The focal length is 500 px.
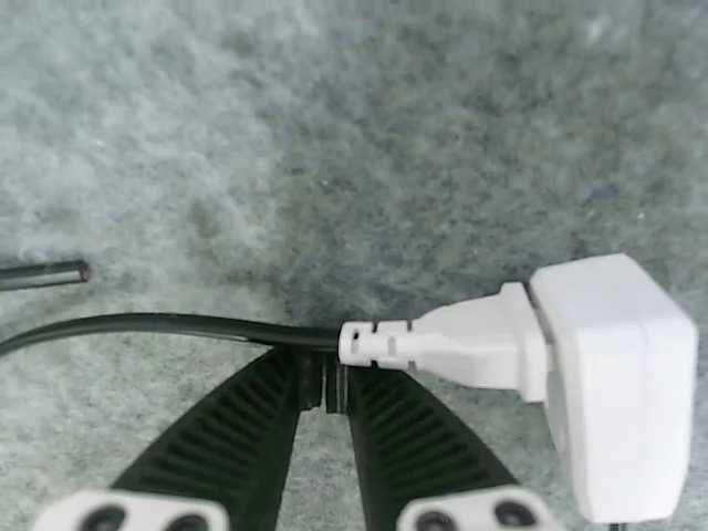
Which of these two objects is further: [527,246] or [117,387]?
[117,387]

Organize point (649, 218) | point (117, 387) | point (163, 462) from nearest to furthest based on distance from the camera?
1. point (163, 462)
2. point (649, 218)
3. point (117, 387)

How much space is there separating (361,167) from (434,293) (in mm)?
33

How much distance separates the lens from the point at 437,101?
94 millimetres

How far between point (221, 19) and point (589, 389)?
91mm

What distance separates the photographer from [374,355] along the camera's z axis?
9.8cm

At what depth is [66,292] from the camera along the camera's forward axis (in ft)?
0.375

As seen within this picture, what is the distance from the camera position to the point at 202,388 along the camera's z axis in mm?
125

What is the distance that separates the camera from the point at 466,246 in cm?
10.6

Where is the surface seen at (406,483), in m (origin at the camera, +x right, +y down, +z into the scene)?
(0.007, 0.036, 0.082)

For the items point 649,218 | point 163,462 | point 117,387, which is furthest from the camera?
point 117,387

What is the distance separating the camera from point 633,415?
88 mm

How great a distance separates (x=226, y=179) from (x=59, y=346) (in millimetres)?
62

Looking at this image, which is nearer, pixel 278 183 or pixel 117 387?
pixel 278 183

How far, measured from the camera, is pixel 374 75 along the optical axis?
9.2cm

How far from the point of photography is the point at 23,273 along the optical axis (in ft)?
0.358

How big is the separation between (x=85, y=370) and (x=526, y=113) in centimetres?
11.7

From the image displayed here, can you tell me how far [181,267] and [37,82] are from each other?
44 millimetres

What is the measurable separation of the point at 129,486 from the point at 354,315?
0.055 meters

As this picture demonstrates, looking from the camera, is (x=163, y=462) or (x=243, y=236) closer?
(x=163, y=462)

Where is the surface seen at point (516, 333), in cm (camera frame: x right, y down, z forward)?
(2.8, 1.2, 9.1)

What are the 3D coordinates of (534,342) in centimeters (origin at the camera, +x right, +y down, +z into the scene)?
(3.0, 1.3, 8.8)

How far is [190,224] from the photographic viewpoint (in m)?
0.106
